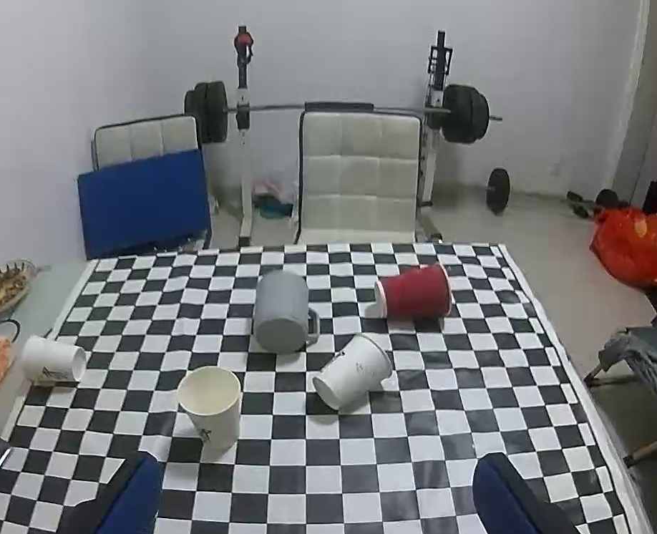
Prompt: What's the distance from my viewpoint to the red paper cup? In feet, please.
Response: ~2.4 feet.

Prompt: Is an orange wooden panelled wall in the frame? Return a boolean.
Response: False

